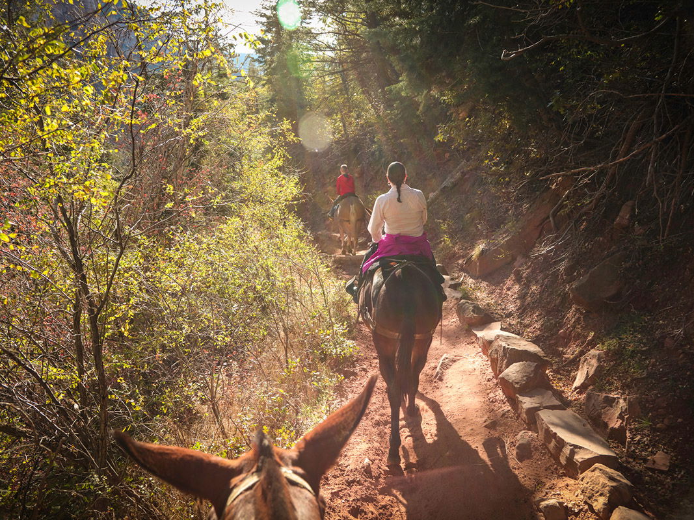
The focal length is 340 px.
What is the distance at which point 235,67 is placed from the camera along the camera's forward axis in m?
5.13

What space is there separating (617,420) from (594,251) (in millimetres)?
2733

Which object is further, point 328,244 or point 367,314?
point 328,244

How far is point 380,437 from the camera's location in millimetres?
4511

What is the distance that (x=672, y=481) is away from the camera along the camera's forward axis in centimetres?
294

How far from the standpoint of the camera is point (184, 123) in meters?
5.57

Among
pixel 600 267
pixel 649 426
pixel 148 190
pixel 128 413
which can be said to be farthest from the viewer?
pixel 148 190

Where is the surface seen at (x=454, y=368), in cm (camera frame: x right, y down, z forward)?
(183, 185, 579)

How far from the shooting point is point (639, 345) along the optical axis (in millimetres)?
3978

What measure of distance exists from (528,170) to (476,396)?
4.96 metres

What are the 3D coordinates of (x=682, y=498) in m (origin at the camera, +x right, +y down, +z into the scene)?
(2.76, 1.96, 2.80)

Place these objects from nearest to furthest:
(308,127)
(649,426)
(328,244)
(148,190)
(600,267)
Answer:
(649,426), (600,267), (148,190), (328,244), (308,127)

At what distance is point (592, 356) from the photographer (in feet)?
14.1

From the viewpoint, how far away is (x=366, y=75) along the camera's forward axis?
18.2 meters

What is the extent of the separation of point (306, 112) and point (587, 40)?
22.1m

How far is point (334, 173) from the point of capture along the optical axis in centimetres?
2310

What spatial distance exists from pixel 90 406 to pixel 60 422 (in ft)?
0.95

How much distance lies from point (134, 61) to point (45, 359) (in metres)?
2.95

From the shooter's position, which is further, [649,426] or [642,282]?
[642,282]

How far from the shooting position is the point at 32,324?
9.71 ft

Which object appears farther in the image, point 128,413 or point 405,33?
point 405,33

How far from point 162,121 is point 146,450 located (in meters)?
5.91

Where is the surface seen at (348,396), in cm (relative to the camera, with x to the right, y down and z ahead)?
(2, 215, 530)
